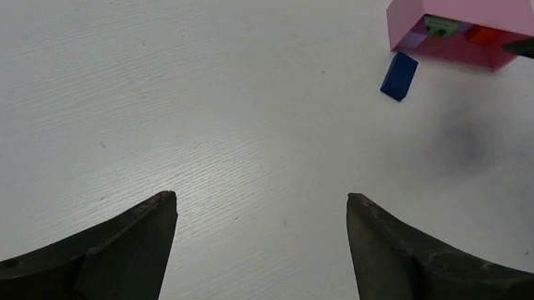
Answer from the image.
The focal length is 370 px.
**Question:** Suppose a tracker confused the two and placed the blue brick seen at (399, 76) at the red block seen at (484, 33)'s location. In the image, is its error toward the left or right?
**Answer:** right

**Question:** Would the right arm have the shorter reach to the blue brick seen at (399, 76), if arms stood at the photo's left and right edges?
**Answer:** yes

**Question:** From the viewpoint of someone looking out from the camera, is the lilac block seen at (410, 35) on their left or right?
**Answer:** right

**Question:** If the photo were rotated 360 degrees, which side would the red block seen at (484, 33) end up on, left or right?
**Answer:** right

